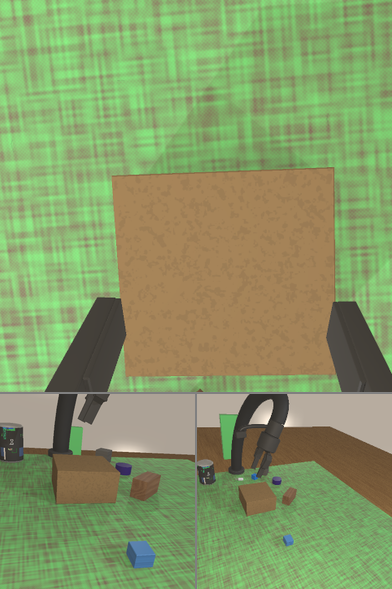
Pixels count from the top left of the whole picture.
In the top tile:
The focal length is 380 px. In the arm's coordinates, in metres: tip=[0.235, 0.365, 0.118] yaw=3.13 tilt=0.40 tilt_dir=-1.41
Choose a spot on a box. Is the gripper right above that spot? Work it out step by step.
Box: pixel (226, 272)
Spot straight below the gripper: (238, 268)
Error right in the image ≈ -0.007 m
Error up in the image ≈ -0.003 m
Image right, in the arm's axes = (cos(yaw), sin(yaw)) = (cos(3.13), sin(3.13)) = (-1.000, 0.012)
Image up, in the arm's axes = (-sin(yaw), cos(yaw)) = (-0.012, -1.000)
Move = error right × image right + error up × image up = -0.007 × (-1.000, 0.012) + (-0.003) × (-0.012, -1.000) = (0.007, 0.003) m
Goal = tip + move = (0.235, 0.365) + (0.007, 0.003) = (0.242, 0.368) m
Length of the move = √(0.007² + 0.003²) = 0.008 m
Lined up (within 0.02 m)? 0.008 < 0.02, so yes
